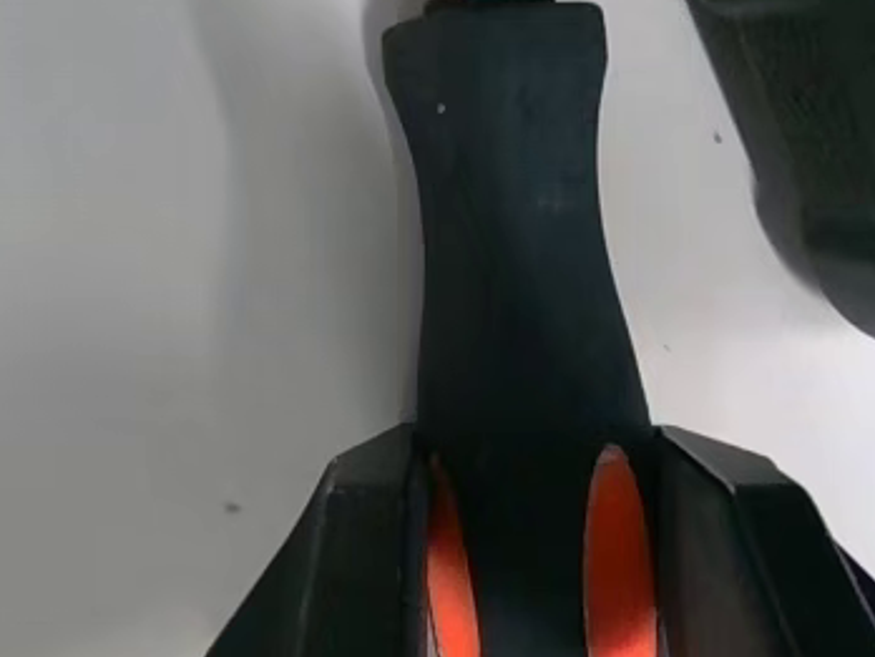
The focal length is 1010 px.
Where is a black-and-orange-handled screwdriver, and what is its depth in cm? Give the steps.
Pixel: (534, 406)
Edge pixels: (420, 332), (621, 316)
Apparent span = √((621 - 420)² + (332 - 316)²) = 202 px
Real span ≈ 1.8 cm
Distance from the camera = focal length × real span / apparent span = 1010 × 1.8 / 202 = 9.0 cm
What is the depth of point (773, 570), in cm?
7.0
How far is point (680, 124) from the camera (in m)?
0.109
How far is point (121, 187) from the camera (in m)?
0.082
